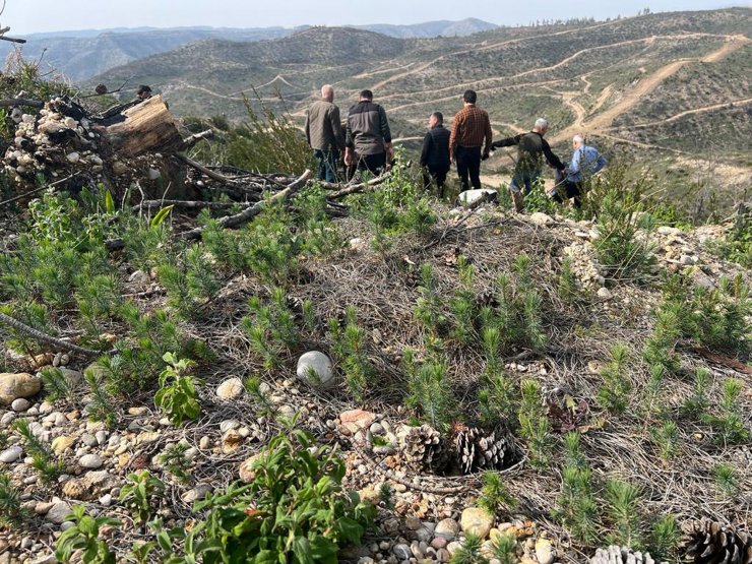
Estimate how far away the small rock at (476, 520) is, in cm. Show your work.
Opposite edges: (459, 522), (494, 522)
Real size ≈ 13.7 cm
Size in pixels = 494 - 459 = 35 px
Focal length ≈ 520 px
Distance = focal length · real size / size in pixels = 520 · 13.7 / 35 = 203.5 cm
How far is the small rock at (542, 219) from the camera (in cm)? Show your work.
Opposite edges: (532, 213), (553, 224)
Real size ≈ 18.6 cm
Size in pixels = √((553 - 532)² + (224 - 213)²) = 24 px
Distance = focal length · real size / size in pixels = 520 · 18.6 / 24 = 403.0 cm
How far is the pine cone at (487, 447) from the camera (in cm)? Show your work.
Opposite edges: (454, 449), (515, 449)
Real size ≈ 26.7 cm
Size in pixels = 515 - 454 = 61 px
Distance = focal length · real size / size in pixels = 520 · 26.7 / 61 = 227.6 cm
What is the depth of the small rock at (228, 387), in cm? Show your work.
Opposite edges: (216, 389), (243, 388)
Real size ≈ 14.1 cm
Size in pixels = √((243 - 216)² + (389 - 388)²) = 27 px
Distance = focal length · real size / size in pixels = 520 · 14.1 / 27 = 271.6 cm
